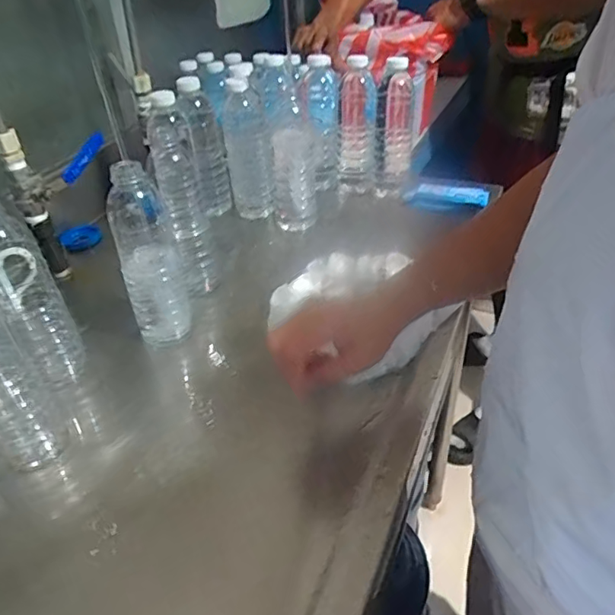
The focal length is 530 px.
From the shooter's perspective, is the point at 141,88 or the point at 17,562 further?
the point at 141,88

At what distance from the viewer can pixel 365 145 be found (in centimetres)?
84.2

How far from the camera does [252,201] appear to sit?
0.830 m

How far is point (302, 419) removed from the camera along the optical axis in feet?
1.737

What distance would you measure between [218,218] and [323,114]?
229 mm

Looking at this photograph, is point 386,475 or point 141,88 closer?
point 386,475

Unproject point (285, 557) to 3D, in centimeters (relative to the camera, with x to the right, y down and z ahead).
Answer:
(-1.7, 19.4, 41.3)

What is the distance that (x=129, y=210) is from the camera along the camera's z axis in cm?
55.3

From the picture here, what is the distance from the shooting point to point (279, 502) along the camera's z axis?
0.460 metres

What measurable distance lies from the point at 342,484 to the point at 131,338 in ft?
1.008

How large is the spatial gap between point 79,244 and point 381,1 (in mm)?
875

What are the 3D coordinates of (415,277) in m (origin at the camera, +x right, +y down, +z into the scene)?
(0.093, -0.026, 0.462)

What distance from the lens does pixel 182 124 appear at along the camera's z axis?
0.721 metres

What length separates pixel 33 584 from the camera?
419 mm

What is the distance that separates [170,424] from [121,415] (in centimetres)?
5.3

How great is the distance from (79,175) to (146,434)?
35.2cm

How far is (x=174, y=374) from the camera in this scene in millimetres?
593

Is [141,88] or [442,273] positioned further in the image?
[141,88]

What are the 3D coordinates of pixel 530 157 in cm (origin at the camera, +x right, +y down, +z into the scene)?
(45.2, -30.5, 108.2)

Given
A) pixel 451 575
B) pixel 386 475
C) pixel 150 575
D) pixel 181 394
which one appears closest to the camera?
pixel 150 575

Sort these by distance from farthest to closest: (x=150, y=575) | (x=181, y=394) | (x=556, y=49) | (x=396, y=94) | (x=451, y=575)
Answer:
(x=451, y=575) → (x=556, y=49) → (x=396, y=94) → (x=181, y=394) → (x=150, y=575)

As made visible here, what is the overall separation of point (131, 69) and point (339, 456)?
0.684 meters

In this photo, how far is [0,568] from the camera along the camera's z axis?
42.5 cm
